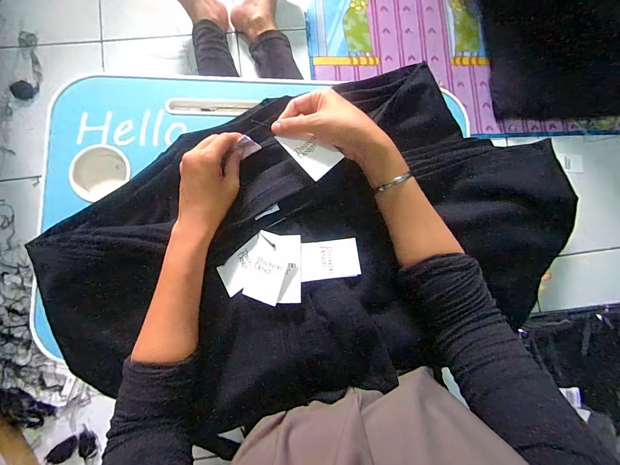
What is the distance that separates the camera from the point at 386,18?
718 millimetres

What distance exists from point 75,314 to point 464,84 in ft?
2.831

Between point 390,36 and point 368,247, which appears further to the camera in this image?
point 390,36

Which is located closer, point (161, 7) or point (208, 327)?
point (208, 327)

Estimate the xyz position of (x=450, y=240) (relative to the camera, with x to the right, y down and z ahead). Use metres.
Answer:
(0.158, 0.010, 0.339)

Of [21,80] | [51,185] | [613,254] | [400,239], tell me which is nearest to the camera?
[400,239]

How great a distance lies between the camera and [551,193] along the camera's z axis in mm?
349

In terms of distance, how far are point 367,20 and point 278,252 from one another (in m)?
0.660

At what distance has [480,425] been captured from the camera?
10.04 inches

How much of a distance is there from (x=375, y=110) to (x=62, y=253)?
42.6 cm

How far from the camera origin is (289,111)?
0.370m

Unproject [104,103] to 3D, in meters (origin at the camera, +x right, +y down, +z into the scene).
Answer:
(-0.285, -0.178, 0.415)

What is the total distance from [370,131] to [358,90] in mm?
127

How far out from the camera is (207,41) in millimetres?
625

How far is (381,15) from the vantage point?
719mm

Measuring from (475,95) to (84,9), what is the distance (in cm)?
92.8

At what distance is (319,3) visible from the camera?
28.09 inches

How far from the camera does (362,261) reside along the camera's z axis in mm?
370

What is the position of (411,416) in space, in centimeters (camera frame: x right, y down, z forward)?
(8.8, 16.0, 26.0)

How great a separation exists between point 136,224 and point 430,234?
0.358m

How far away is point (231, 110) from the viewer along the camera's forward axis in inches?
17.25

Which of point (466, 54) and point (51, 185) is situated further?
point (466, 54)

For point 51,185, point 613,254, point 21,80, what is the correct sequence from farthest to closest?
point 613,254 > point 21,80 > point 51,185
